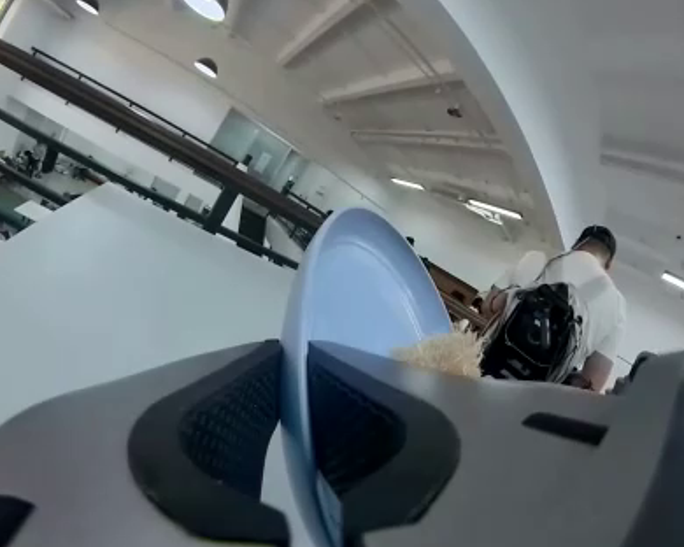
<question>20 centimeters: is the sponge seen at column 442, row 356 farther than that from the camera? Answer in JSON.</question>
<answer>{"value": false}</answer>
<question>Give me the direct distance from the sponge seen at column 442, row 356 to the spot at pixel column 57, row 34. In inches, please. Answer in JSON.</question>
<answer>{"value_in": 299.8}</answer>
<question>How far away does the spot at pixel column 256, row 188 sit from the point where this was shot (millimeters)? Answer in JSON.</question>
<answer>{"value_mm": 903}</answer>
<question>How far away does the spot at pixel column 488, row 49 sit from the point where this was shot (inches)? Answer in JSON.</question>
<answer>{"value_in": 44.1}</answer>
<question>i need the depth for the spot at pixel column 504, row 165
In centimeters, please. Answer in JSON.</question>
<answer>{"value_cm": 440.3}</answer>
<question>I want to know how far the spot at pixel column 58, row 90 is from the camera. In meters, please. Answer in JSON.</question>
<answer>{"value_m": 0.405}</answer>
